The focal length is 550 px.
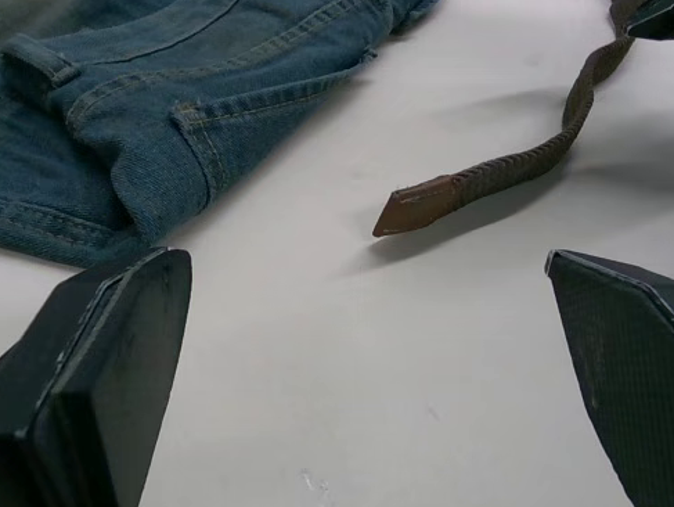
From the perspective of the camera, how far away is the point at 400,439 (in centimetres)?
16.2

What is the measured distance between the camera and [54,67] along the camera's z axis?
0.22 meters

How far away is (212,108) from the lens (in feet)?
0.70

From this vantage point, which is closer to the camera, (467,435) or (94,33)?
(467,435)

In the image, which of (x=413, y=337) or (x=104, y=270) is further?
(x=413, y=337)

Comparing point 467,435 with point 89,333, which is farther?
point 467,435

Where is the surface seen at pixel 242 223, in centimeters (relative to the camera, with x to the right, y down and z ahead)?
(-3.8, -1.2, 22.0)

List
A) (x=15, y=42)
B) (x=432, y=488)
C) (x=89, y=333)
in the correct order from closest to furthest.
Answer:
(x=89, y=333), (x=432, y=488), (x=15, y=42)

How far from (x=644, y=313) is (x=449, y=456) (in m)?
0.10

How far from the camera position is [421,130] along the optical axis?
278 millimetres

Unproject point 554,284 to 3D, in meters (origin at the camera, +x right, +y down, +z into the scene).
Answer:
(0.039, 0.006, 0.098)

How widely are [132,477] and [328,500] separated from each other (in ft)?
0.29

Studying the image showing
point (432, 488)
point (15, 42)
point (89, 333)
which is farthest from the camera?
point (15, 42)

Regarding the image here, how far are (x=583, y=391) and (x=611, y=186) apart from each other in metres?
0.20

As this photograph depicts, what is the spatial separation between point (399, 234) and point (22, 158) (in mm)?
155

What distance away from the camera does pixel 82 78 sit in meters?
0.22

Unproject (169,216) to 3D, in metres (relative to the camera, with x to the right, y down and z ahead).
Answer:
(-0.060, -0.013, 0.196)

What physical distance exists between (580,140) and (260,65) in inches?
6.53

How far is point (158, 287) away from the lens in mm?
82

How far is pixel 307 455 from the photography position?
0.15 m

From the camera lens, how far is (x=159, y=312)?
0.08 meters

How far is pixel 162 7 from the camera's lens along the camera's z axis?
1.002ft
